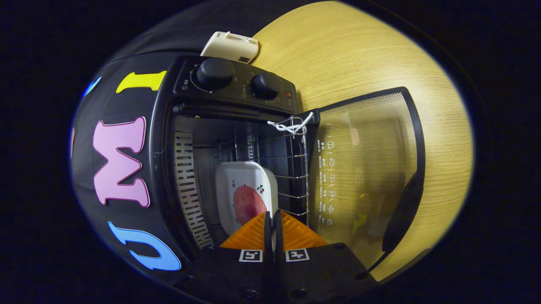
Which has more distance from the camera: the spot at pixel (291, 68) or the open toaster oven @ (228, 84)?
the spot at pixel (291, 68)
